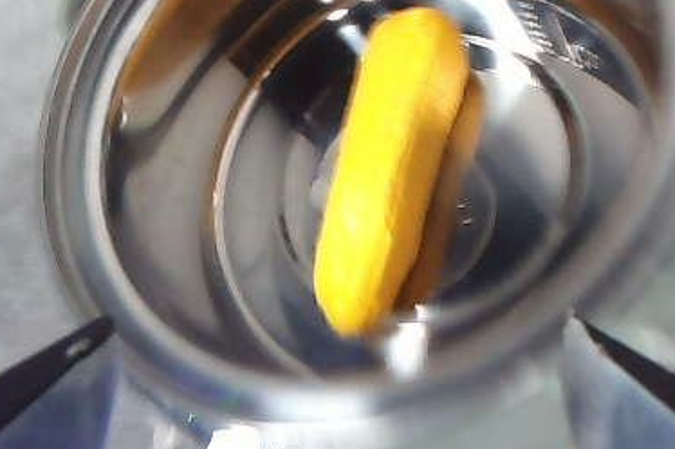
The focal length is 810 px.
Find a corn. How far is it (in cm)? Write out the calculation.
Location: (390, 168)
Endpoints: (339, 330), (430, 9)
Size in pixels = sqrt((430 - 339)^2 + (330 - 9)^2) = 334 px
True size: about 13.1 cm
Distance = focal length * true size / size in pixels = 810 * 13.1 / 334 = 31.8 cm
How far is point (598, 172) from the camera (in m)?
0.326
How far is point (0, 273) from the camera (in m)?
0.485
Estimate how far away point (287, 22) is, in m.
0.378
